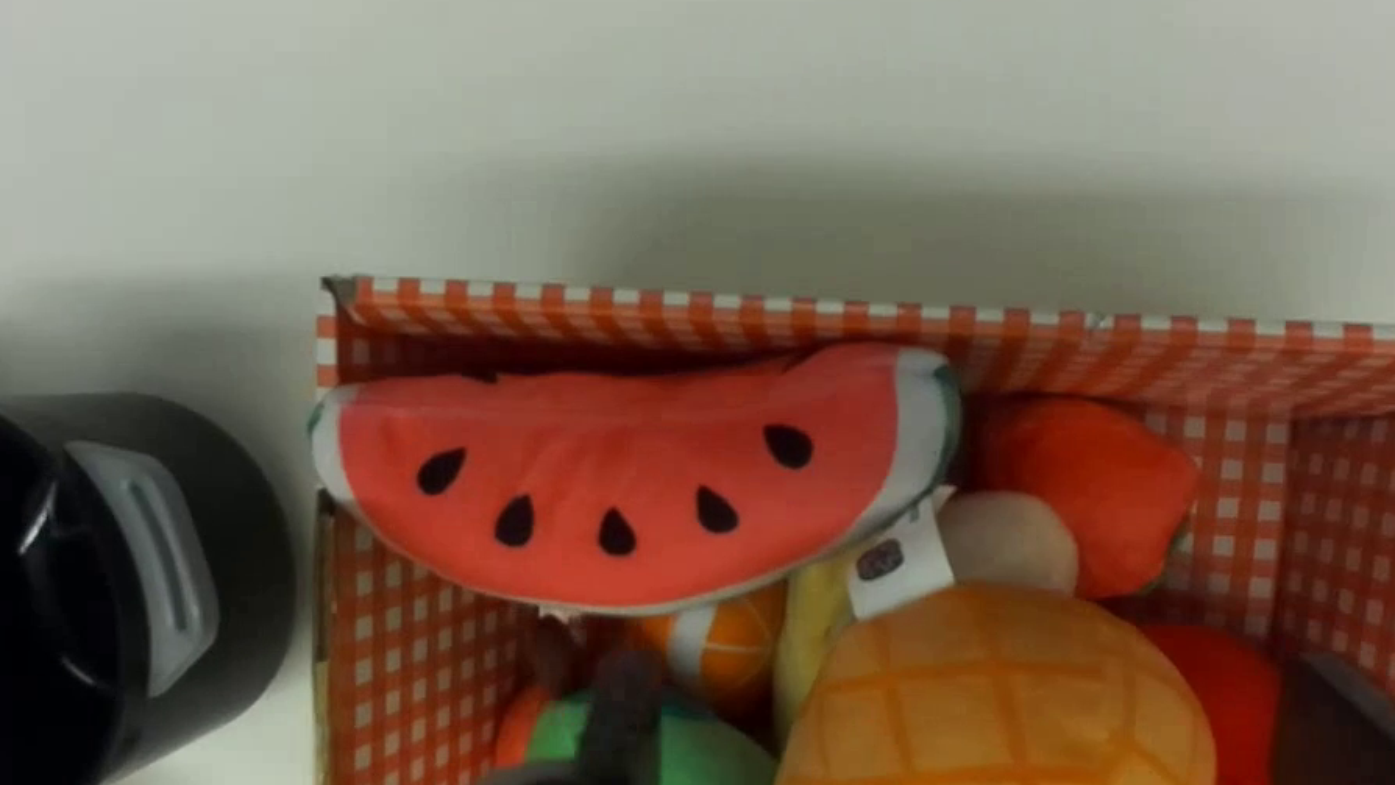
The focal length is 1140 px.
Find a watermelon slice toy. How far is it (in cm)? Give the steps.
Position in the image: (601, 493)
Opposite edges: (351, 508), (947, 463)
Apparent span = sqrt((947 - 351)^2 + (508 - 463)^2) = 598 px
Physical span: about 12.5 cm
Distance = focal length * physical span / apparent span = 1140 * 12.5 / 598 = 23.8 cm
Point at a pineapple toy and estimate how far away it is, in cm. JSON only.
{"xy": [996, 774], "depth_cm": 18.4}
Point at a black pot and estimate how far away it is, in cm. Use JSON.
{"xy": [25, 548], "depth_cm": 35.6}
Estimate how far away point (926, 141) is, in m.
0.312
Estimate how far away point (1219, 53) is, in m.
0.299
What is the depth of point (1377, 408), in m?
0.269
